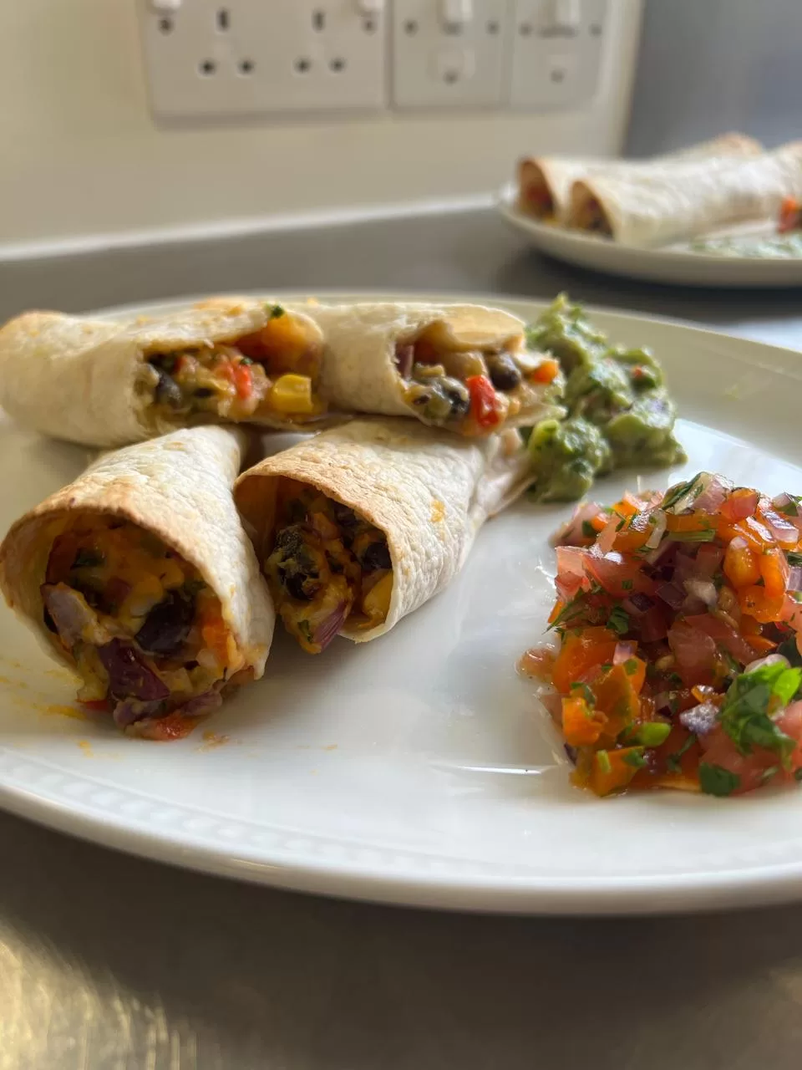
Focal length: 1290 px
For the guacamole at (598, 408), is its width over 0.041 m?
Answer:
yes
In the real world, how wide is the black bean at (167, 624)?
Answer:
0.010 m
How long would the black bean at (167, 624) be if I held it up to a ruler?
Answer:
0.016 m
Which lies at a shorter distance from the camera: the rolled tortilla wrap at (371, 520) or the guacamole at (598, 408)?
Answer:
the rolled tortilla wrap
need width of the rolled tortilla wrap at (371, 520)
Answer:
0.049 m
